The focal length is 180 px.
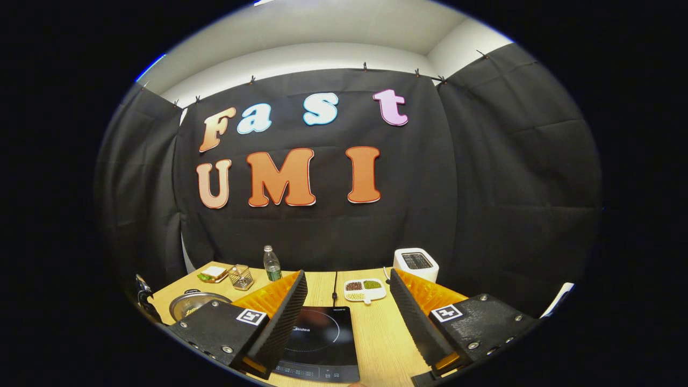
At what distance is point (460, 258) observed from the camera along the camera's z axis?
28.87 inches

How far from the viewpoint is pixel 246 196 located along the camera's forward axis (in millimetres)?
801

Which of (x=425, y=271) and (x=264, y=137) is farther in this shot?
(x=264, y=137)

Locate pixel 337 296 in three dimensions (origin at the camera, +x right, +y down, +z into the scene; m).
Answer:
(-0.026, 0.415, 0.544)

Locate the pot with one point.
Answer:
(195, 304)

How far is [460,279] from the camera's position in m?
0.694

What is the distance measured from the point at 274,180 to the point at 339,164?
0.333m

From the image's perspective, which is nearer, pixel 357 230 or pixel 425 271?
pixel 425 271

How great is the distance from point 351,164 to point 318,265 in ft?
1.993

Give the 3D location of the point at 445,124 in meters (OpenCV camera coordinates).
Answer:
(0.586, -0.484, 0.790)

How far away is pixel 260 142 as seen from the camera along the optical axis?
0.793 m

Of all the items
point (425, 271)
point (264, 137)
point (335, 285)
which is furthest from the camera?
point (264, 137)

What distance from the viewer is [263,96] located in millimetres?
782

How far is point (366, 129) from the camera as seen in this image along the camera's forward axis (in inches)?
31.88

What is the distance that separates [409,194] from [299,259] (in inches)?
27.13

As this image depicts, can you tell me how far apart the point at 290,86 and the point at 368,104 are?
1.611 ft

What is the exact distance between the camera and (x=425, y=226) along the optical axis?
82.5 centimetres

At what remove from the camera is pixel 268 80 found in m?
0.782
